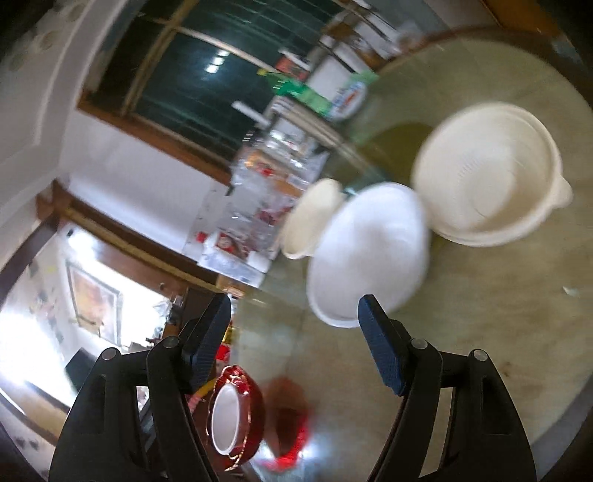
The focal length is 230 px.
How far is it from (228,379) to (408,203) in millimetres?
404

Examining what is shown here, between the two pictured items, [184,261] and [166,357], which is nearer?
[166,357]

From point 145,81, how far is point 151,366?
7.181 ft

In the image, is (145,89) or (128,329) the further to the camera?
(128,329)

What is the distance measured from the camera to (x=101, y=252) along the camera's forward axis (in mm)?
1357

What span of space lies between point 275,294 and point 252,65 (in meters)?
1.704

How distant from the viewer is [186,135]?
1.607 meters

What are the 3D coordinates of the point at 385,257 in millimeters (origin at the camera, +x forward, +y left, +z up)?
(258, -110, -18)

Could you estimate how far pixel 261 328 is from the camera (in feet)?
1.672

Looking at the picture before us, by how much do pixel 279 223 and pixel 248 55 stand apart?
147.9cm

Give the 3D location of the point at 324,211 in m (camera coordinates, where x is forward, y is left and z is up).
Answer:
(0.425, -0.058, 0.057)

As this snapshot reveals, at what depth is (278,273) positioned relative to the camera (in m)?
0.556

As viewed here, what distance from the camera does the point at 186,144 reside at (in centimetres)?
159.8

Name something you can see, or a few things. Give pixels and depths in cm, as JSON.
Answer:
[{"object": "red plate", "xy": [252, 412], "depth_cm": 25.0}, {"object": "cream bowl", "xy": [311, 219], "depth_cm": 43.4}]

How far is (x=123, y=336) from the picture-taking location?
2341mm

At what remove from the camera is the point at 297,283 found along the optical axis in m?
0.464

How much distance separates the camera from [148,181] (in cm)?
161.5

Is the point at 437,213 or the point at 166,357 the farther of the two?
the point at 437,213
